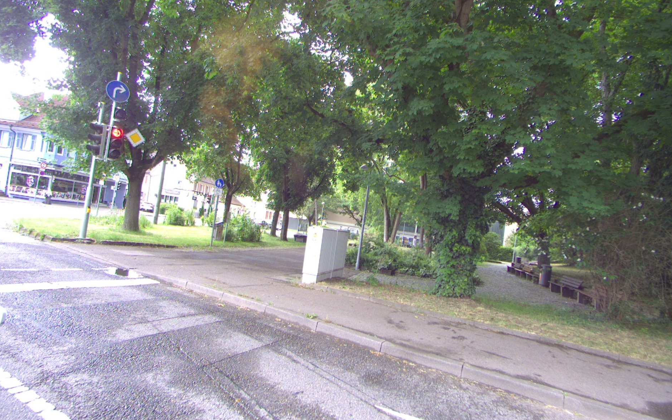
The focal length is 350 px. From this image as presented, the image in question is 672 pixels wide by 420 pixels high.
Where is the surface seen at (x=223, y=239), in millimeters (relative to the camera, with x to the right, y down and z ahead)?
(-6026, 1504, 18937)

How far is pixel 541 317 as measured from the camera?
7941mm

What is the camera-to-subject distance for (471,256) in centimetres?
843

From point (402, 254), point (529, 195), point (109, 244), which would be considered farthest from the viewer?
point (402, 254)

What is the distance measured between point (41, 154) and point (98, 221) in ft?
83.9

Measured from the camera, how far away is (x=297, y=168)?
24.3m

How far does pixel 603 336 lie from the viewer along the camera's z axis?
6.52 metres

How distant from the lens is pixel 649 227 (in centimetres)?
705

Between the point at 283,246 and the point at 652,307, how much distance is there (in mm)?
17516

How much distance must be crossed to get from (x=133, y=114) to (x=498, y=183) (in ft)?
45.8

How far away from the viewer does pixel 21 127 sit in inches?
1450

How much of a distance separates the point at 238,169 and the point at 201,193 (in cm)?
3442

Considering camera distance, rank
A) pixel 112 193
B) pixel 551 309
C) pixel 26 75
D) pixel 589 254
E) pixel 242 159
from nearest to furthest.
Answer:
pixel 589 254 < pixel 551 309 < pixel 26 75 < pixel 242 159 < pixel 112 193

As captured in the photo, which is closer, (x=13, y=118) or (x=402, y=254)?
(x=402, y=254)

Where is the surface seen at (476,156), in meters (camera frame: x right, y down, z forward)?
(2.57, -0.93, 6.50)

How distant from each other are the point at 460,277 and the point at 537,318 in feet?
5.90

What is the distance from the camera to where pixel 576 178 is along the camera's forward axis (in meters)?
6.20

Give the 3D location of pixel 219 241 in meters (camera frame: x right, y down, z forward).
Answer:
(-5.17, 1.34, 15.71)

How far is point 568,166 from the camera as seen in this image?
6.26 meters

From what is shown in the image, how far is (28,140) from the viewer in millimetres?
37624

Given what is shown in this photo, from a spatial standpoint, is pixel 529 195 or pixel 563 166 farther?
pixel 529 195

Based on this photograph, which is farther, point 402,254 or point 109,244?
point 402,254

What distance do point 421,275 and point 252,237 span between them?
1134 cm
